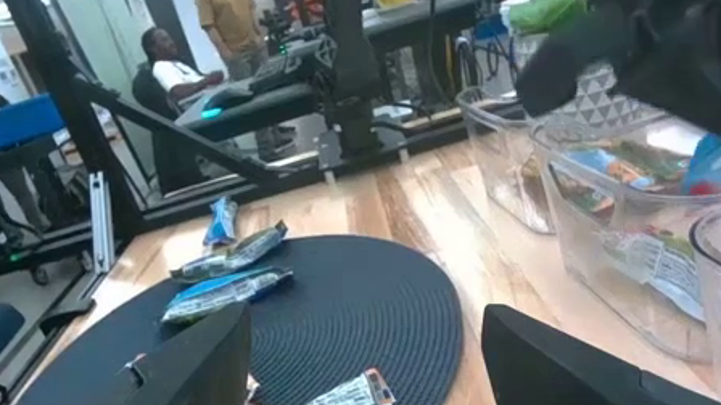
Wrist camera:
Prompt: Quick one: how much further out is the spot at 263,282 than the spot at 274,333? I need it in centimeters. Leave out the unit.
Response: 6.5

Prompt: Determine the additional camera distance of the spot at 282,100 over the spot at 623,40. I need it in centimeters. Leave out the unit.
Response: 55.7

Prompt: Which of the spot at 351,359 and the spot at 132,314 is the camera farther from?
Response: spot at 132,314

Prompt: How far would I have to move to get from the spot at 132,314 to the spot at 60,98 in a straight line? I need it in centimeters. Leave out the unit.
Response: 33.0

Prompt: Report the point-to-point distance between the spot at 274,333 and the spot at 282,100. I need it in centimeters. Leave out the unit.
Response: 49.7

